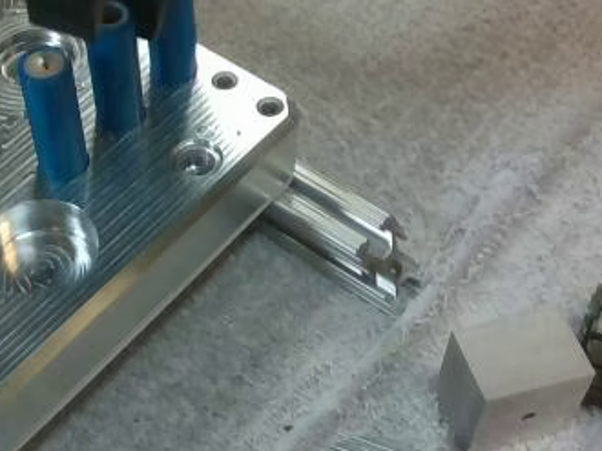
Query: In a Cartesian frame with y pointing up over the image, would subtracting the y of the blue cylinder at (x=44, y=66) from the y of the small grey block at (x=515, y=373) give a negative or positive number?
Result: Negative.
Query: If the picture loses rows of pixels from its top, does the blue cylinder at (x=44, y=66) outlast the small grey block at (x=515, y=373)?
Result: No.
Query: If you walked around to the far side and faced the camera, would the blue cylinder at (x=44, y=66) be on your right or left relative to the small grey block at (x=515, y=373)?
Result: Right.
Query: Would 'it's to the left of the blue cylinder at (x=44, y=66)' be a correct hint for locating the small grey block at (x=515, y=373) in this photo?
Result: No.
